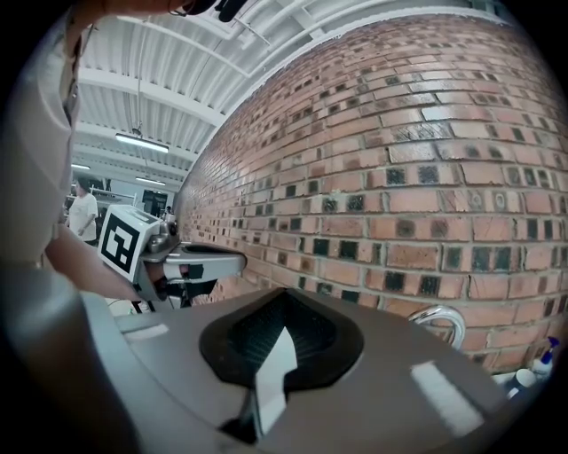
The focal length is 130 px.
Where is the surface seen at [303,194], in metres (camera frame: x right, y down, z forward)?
(0.060, -0.097, 0.431)

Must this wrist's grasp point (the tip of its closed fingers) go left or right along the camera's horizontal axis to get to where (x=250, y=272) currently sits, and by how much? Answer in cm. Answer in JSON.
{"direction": "left", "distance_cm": 15.2}

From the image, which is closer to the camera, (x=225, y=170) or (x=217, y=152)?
(x=225, y=170)

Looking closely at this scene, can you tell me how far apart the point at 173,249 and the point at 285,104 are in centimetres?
82.1

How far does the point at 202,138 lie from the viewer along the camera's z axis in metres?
2.415

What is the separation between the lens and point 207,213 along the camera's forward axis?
1161mm

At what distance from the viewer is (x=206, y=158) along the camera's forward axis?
173.0 centimetres

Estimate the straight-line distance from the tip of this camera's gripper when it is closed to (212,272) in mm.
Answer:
90

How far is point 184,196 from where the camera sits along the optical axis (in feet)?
9.975

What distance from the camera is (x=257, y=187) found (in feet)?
2.026

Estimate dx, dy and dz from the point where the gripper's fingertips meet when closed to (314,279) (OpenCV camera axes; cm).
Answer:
(9.1, 10.9, 26.2)

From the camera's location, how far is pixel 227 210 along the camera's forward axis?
827 mm

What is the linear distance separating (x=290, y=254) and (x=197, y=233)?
1363mm

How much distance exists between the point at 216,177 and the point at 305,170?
39.12 inches

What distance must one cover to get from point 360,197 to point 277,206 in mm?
298

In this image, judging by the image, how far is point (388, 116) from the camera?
260 mm

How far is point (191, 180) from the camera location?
8.266ft

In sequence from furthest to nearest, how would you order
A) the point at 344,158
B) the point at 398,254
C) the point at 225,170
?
the point at 225,170
the point at 344,158
the point at 398,254

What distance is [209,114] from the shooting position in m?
1.580

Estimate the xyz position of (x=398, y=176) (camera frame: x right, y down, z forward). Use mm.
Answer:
(265, -111, 249)

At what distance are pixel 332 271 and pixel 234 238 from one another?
557 millimetres

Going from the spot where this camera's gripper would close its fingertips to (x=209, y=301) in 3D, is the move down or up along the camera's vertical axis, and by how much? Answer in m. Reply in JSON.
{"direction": "down", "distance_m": 0.590}

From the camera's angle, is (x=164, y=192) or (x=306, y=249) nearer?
(x=306, y=249)

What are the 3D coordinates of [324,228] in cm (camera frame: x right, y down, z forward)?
(10.9, 1.2, 37.0)

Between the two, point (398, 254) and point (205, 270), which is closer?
point (205, 270)

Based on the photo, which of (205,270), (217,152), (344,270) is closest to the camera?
(205,270)

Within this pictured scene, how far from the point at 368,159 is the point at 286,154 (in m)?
0.325
